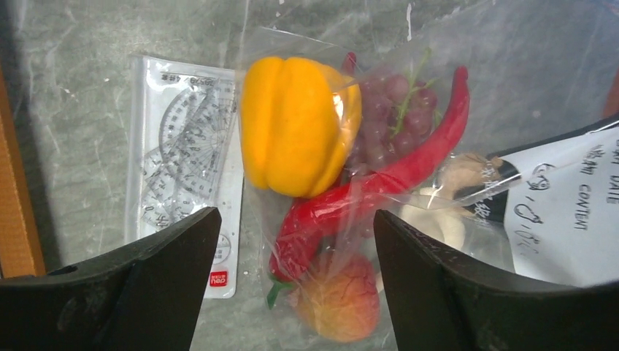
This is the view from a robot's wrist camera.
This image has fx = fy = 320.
Q: If you crop this photo a little at a time from the bottom edge, which of the peach or the yellow bell pepper at pixel (299,111) gets cut off first?
A: The peach.
Q: Trimming the image upward from its lower edge, which of the yellow bell pepper at pixel (299,111) or the peach is the last to be trimmed off?
A: The yellow bell pepper.
